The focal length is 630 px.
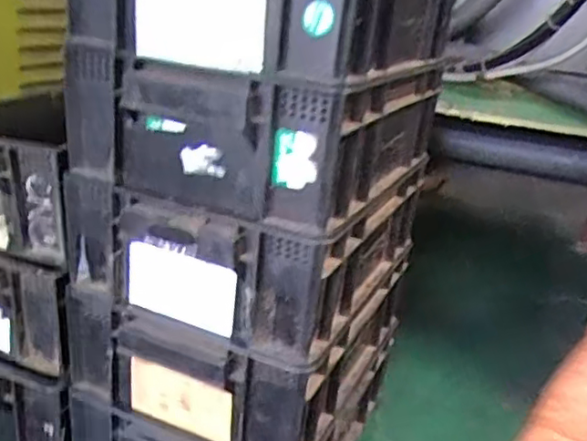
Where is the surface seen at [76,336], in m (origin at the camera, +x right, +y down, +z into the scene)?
(-0.205, 0.110, 0.593)

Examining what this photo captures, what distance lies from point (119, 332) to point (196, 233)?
0.13 m

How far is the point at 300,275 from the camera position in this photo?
470mm

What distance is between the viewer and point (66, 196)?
0.55 m

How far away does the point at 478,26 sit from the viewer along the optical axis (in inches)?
60.53

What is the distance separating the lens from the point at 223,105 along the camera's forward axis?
446 millimetres

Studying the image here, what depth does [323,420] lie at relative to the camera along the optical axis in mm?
590

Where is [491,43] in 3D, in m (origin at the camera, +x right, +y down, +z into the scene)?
(0.510, -0.456, 1.613)

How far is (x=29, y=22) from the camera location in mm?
785

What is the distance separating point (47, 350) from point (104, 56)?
30.5cm

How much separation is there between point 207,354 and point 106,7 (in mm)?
284

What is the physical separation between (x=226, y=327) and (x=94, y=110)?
0.21 meters

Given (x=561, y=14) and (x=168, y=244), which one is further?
(x=561, y=14)

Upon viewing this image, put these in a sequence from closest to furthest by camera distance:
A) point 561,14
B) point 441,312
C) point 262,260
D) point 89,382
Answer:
point 262,260 < point 89,382 < point 561,14 < point 441,312

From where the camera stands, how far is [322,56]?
0.50 metres

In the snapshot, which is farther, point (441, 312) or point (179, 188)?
point (441, 312)

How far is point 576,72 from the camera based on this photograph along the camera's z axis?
163.8cm

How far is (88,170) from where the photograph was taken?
1.761 feet

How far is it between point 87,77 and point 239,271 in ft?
0.64

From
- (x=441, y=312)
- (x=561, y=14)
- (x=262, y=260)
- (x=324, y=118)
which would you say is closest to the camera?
(x=324, y=118)

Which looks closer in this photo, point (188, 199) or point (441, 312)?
point (188, 199)

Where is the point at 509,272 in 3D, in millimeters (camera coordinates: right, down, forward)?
(536, 130, 1553)

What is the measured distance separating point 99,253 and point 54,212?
6.3cm
